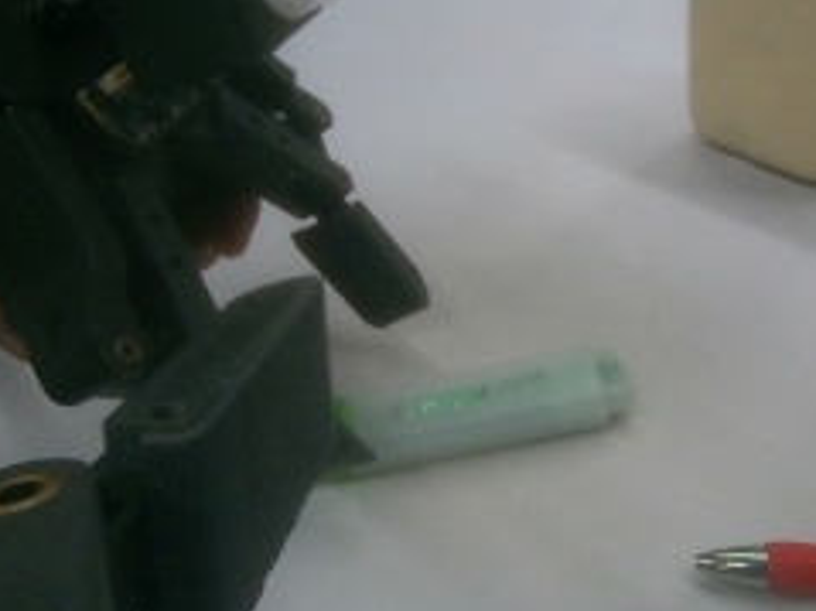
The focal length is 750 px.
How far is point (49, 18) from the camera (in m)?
0.135
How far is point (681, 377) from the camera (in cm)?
22.7
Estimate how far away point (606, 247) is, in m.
0.280
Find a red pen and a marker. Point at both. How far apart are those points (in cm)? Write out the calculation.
Red pen: pixel (800, 568), depth ≈ 16.8 cm
Marker: pixel (551, 397), depth ≈ 20.8 cm
Difference in the image plane ≈ 6.4 cm
Depth difference = 20.8 − 16.8 = 4.0 cm
Distance = √(difference in the image plane² + depth difference²) = √(6.4² + 4.0²) = 7.5 cm
